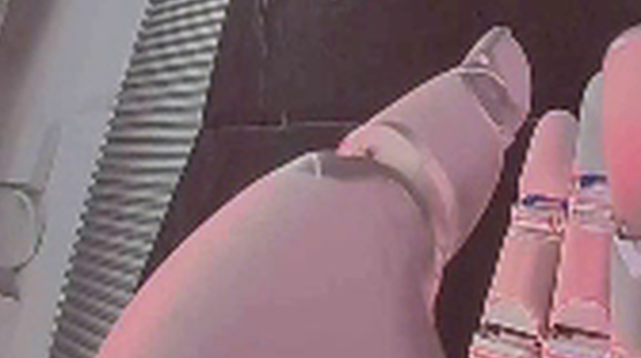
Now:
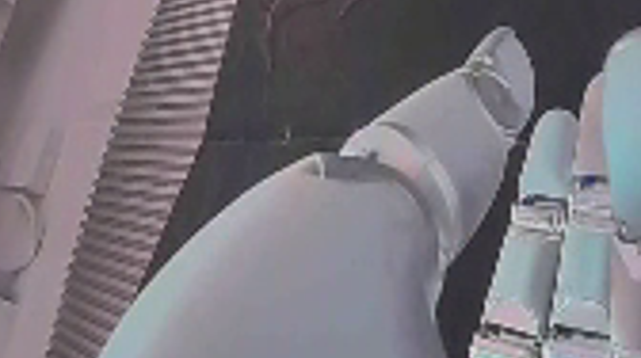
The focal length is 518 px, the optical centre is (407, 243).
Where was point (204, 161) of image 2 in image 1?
[201, 150]
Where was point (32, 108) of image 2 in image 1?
[29, 104]
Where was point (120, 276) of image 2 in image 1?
[122, 268]
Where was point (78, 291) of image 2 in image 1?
[79, 284]
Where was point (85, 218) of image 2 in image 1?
[85, 212]
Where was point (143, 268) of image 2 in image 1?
[144, 261]
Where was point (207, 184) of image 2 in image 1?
[205, 174]
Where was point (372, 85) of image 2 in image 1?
[368, 66]
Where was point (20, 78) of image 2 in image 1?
[17, 74]
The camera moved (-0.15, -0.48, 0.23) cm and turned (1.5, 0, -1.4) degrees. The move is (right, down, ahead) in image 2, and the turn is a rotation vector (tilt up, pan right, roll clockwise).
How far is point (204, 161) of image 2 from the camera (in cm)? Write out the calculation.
In image 1: (201, 150)
Lens distortion: too large to triangulate
Depth ≈ 108.0 cm
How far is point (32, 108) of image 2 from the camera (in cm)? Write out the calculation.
In image 1: (29, 104)
Lens distortion: too large to triangulate
Depth ≈ 143.4 cm
